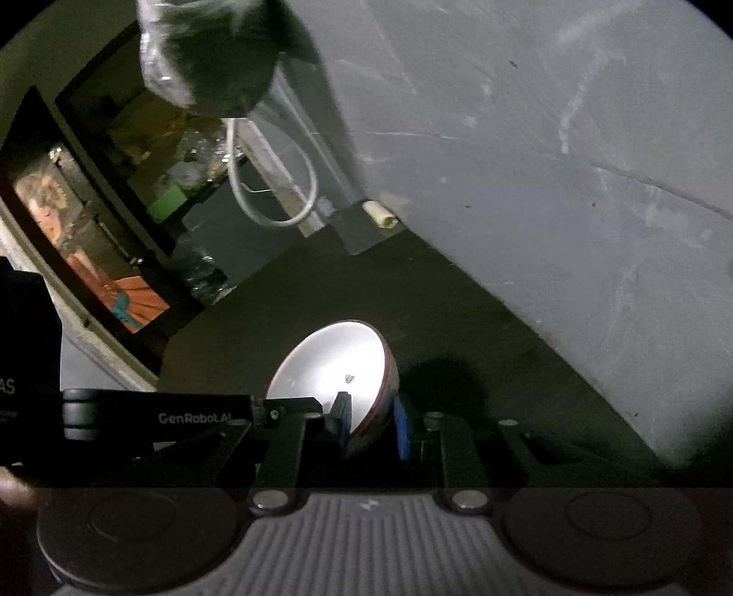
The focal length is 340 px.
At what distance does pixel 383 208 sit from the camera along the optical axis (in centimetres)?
45.8

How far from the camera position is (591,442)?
0.15 metres

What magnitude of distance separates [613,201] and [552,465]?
83 mm

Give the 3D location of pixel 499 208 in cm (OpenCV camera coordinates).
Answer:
(7.2, -5.8, 17.1)

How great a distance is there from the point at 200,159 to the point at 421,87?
6.536 feet

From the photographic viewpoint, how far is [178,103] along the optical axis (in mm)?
302

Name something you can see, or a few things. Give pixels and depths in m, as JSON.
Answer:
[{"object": "red-outside bowl", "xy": [330, 372], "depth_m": 0.190}]

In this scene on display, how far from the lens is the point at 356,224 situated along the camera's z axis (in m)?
0.50

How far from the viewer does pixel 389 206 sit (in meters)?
0.44

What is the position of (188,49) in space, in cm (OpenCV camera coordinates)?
(-17.6, -26.0, 22.0)

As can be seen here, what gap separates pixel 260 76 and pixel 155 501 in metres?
0.48

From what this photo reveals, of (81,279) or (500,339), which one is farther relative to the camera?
(81,279)

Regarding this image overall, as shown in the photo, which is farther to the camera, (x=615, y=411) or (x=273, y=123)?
(x=273, y=123)

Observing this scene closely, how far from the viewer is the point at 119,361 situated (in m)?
0.83

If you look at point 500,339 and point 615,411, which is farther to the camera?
point 500,339

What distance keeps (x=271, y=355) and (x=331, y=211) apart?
1.029 ft

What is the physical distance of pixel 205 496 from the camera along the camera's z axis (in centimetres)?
5.2

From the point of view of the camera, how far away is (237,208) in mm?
1085
